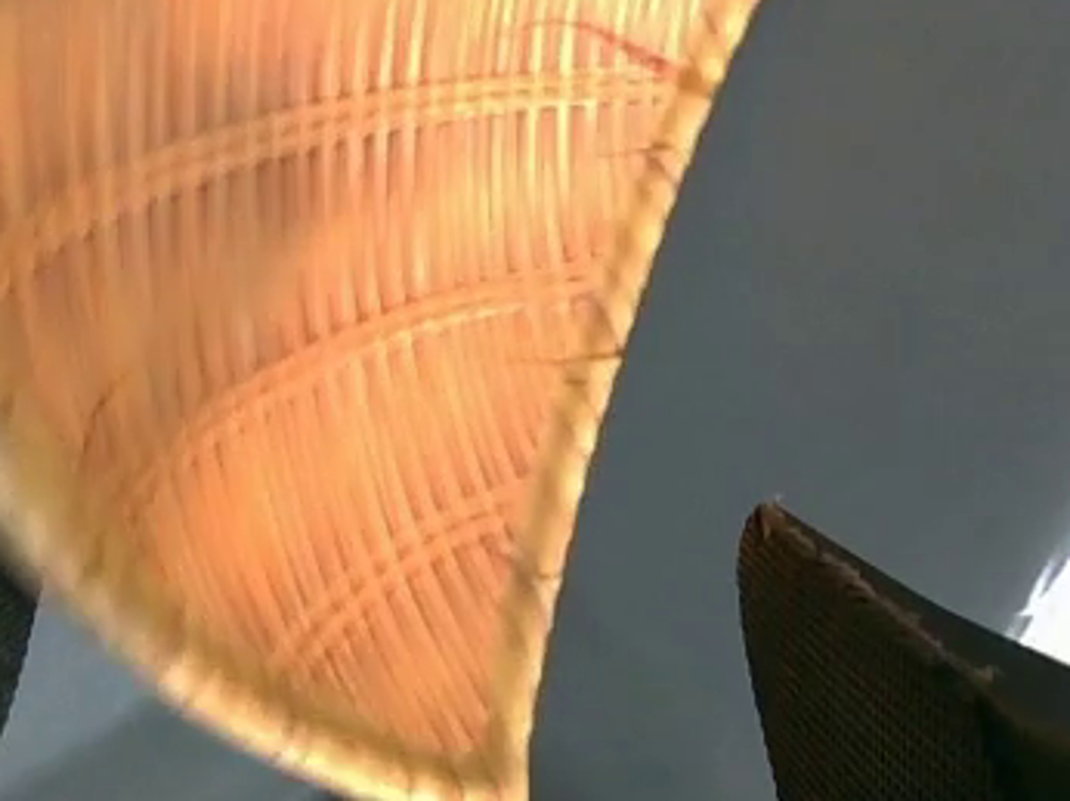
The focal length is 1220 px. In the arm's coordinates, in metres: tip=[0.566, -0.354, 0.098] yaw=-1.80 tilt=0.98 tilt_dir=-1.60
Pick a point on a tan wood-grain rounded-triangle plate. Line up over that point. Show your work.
Tan wood-grain rounded-triangle plate: pixel (233, 10)
Going straight down, the gripper lands at: (194, 417)
Offset right in the picture ≈ 0.025 m
Offset up in the picture ≈ 0.046 m
Picture right, in the arm's axes = (cos(yaw), sin(yaw)) = (cos(-1.80), sin(-1.80)) = (-0.227, -0.974)
Picture up, in the arm's axes = (-sin(yaw), cos(yaw)) = (0.974, -0.227)
Move = offset right * picture right + offset up * picture up = 0.025 * (-0.227, -0.974) + 0.046 * (0.974, -0.227) = (0.039, -0.035) m
Target = tip + move = (0.566, -0.354) + (0.039, -0.035) = (0.605, -0.389) m
Distance to move = sqrt(0.039^2 + (-0.035)^2) = 0.052 m
Already lined up (within 0.02 m)? 0.052 >= 0.02, so no
